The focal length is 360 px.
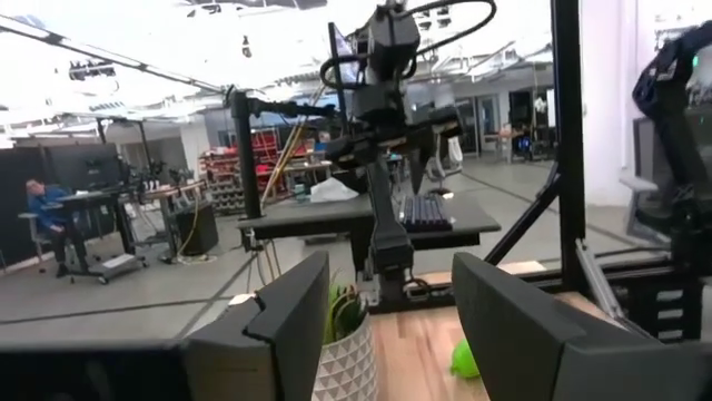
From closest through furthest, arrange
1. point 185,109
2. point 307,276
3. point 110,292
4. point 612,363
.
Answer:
point 612,363 < point 307,276 < point 110,292 < point 185,109

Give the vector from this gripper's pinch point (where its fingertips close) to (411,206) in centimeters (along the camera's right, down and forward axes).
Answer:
(16.6, -1.1, 112.1)

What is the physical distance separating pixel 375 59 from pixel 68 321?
366.4cm

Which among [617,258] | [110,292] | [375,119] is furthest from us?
[110,292]

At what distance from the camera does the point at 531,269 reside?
77.8cm

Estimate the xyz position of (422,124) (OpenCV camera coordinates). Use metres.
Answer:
(0.079, -0.101, 0.454)

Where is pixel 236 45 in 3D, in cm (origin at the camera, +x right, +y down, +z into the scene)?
(-141.1, -182.3, 411.0)

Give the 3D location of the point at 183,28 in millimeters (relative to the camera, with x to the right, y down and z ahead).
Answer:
(-1942, -1934, 3930)

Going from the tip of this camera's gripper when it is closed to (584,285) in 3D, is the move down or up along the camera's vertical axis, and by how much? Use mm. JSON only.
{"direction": "down", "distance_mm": 138}

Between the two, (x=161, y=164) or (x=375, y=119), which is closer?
(x=375, y=119)

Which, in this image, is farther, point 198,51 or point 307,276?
point 198,51

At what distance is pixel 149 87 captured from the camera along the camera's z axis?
445.9cm

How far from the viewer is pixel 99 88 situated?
4.428 meters

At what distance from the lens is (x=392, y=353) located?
59.3 cm

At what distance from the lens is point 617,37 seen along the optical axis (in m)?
3.114

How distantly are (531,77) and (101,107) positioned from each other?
18.017ft

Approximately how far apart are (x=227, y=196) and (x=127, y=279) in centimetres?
142.7

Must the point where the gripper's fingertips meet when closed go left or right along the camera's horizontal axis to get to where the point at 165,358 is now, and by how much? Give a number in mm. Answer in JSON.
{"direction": "left", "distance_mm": 29}

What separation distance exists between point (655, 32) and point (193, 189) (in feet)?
15.432

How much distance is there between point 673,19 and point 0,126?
21.531ft

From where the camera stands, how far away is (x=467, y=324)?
3.67 inches

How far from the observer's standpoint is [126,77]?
14.546 ft

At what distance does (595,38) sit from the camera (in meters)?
3.189

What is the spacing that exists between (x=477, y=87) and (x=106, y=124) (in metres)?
4.732

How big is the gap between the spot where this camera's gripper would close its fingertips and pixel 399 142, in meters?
0.379

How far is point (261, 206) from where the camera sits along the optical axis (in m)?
1.212
